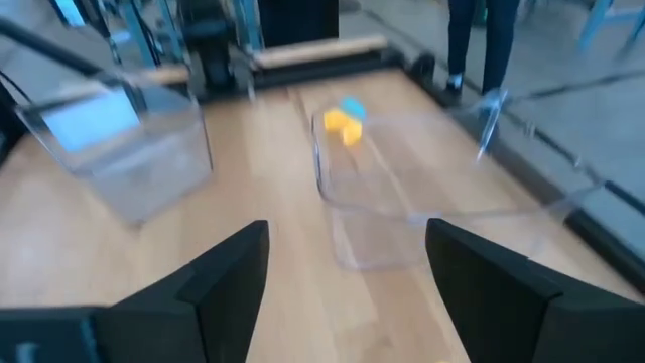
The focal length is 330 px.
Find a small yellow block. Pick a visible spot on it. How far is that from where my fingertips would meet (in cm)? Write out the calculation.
Where the fingertips would meet: at (352, 233), depth ≈ 10.9 cm
Small yellow block: at (353, 130), depth ≈ 50.1 cm
Ahead = object depth - fingertip depth = 50.1 - 10.9 = 39.2 cm
Right of the fingertips ≈ 3.9 cm
Down from the fingertips ≈ -9.2 cm
Total distance = √(ahead² + right² + down²) = √(39.2² + 3.9² + (-9.2)²) = 40.5 cm
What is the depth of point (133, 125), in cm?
54.2
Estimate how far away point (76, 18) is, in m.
1.562
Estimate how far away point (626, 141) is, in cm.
172.7
